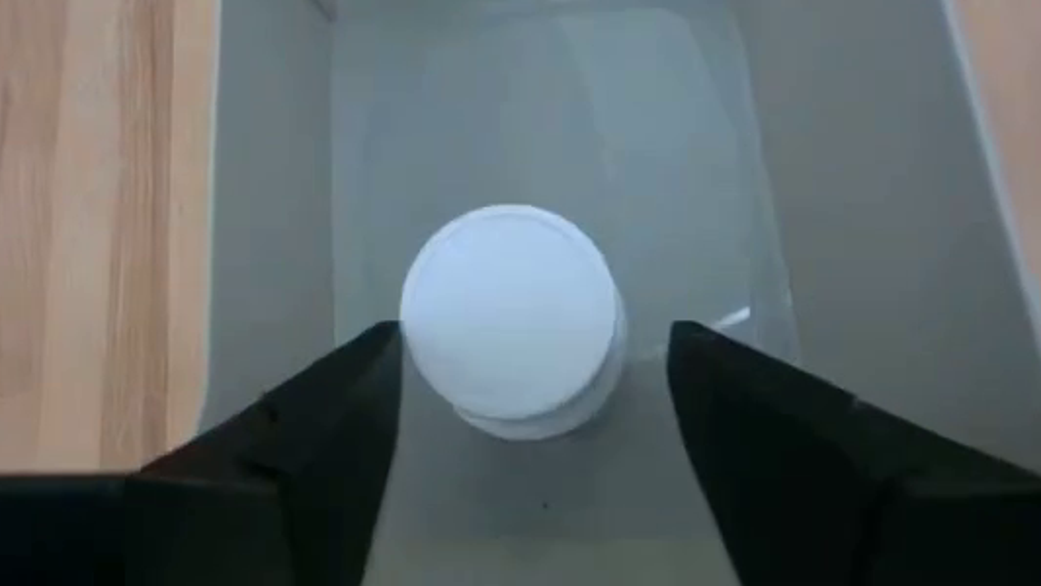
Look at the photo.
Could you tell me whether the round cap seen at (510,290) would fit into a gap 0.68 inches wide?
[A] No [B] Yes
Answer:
A
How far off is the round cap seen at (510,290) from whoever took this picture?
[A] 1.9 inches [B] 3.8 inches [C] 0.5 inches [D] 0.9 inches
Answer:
B
